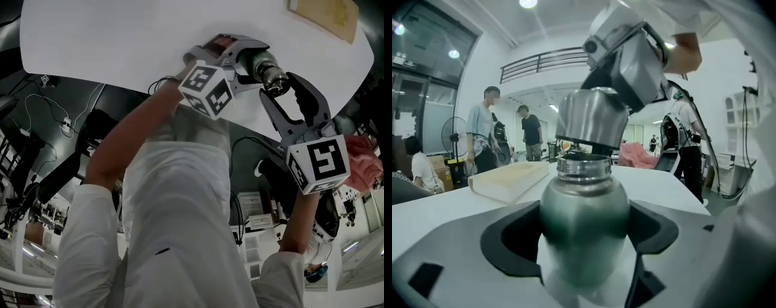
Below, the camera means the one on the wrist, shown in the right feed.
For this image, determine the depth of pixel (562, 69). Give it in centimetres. 197
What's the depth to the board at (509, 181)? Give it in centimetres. 18
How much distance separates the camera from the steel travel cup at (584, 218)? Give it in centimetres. 7
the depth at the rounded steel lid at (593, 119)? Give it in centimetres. 5
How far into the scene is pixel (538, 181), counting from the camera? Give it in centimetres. 28
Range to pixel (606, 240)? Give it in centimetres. 7
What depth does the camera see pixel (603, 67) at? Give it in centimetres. 10
